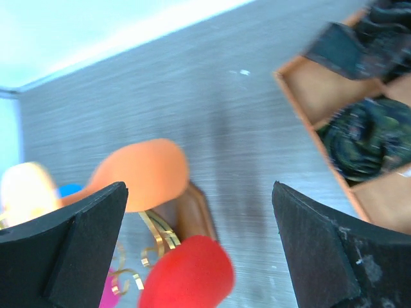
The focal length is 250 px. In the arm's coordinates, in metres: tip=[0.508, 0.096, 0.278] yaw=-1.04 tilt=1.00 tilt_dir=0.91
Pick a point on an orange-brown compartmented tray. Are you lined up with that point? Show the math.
Orange-brown compartmented tray: at (322, 84)
Spot straight below the gripper: (289, 172)
Gap right in the image ≈ 0.048 m
Gap up in the image ≈ 0.119 m
Image right, in the arm's axes = (cos(yaw), sin(yaw)) = (cos(-1.04), sin(-1.04)) = (0.506, -0.862)
Image up, in the arm's axes = (-sin(yaw), cos(yaw)) = (0.862, 0.506)
Move = gap right × image right + gap up × image up = 0.048 × (0.506, -0.862) + 0.119 × (0.862, 0.506) = (0.127, 0.019) m
Target = tip + move = (0.508, 0.096) + (0.127, 0.019) = (0.635, 0.115) m
Length of the move = √(0.127² + 0.019²) = 0.128 m
Lined up (within 0.02 m)? 0.128 ≥ 0.02, so no
